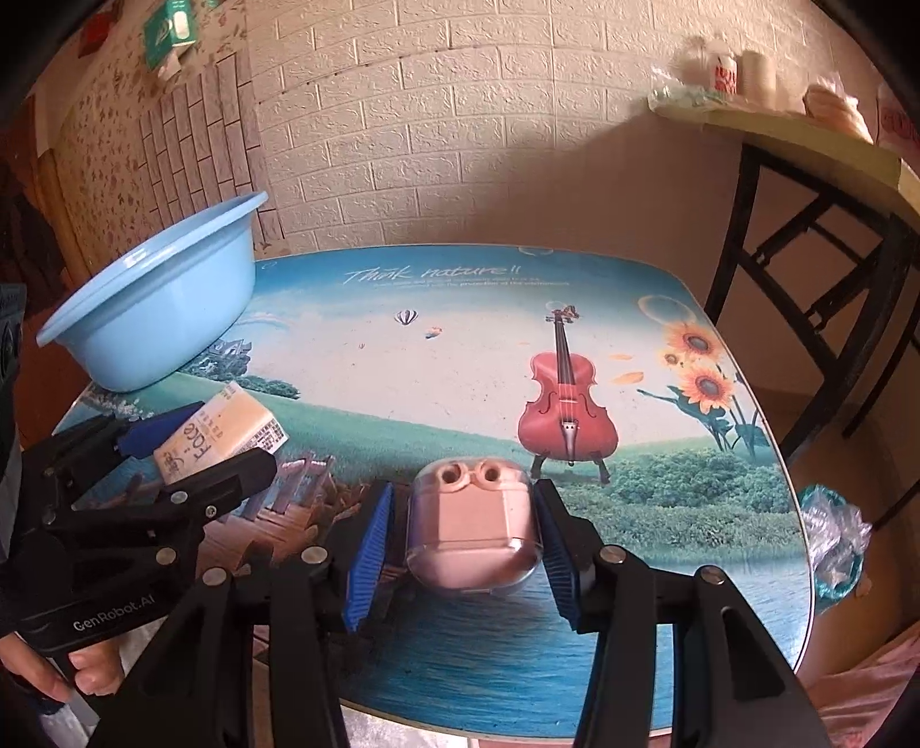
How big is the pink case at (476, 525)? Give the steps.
True span ≈ 3.8 cm
Edge pixels: (407, 525), (536, 525)
Apparent span = 536 - 407 = 129 px
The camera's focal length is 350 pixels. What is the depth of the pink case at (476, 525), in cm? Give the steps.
Distance from the camera = focal length * true span / apparent span = 350 * 3.8 / 129 = 10.3 cm
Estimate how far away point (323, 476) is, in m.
0.141
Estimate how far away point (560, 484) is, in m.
0.133
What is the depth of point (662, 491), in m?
0.125
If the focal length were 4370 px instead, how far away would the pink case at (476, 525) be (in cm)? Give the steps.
Distance from the camera = focal length * true span / apparent span = 4370 * 3.8 / 129 = 128.7 cm
